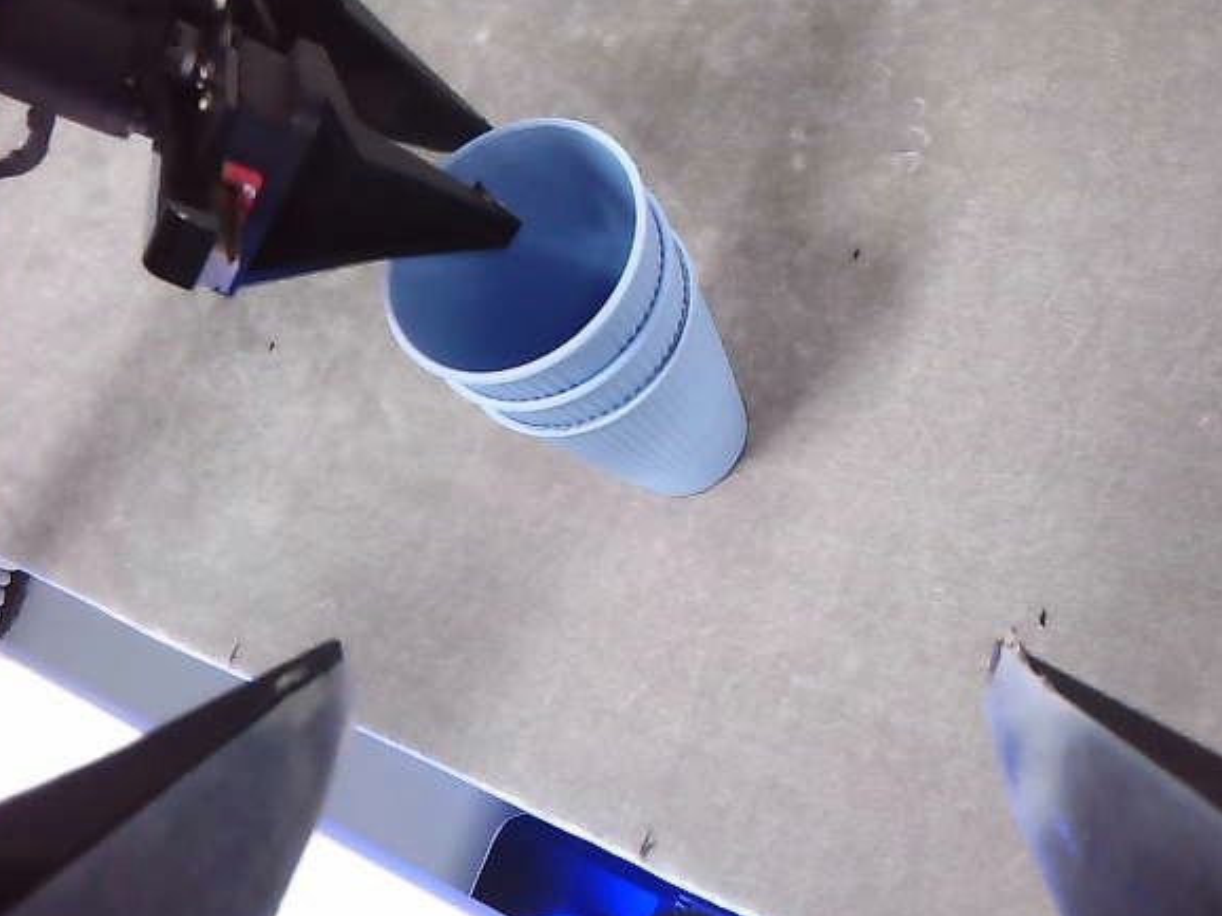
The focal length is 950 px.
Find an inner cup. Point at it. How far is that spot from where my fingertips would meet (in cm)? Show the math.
Where the fingertips would meet: at (670, 666), depth ≈ 13.4 cm
Inner cup: at (478, 311), depth ≈ 29.7 cm
Forward = object depth - fingertip depth = 29.7 - 13.4 = 16.3 cm
Right of the fingertips ≈ -6.0 cm
Down from the fingertips ≈ -8.0 cm
Total distance = √(forward² + right² + down²) = √(16.3² + (-6.0)² + (-8.0)²) = 19.1 cm
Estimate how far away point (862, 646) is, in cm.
34.4
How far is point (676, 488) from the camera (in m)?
0.37
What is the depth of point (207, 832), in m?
0.10
